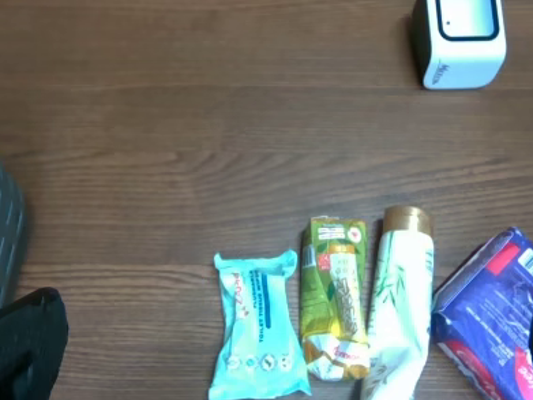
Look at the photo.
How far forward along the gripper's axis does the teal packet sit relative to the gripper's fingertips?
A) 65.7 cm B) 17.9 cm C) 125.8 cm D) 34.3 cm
B
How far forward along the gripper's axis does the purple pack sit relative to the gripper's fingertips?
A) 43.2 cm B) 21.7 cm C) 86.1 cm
B
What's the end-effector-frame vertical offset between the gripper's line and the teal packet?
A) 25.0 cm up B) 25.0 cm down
B
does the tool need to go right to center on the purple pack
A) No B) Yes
B
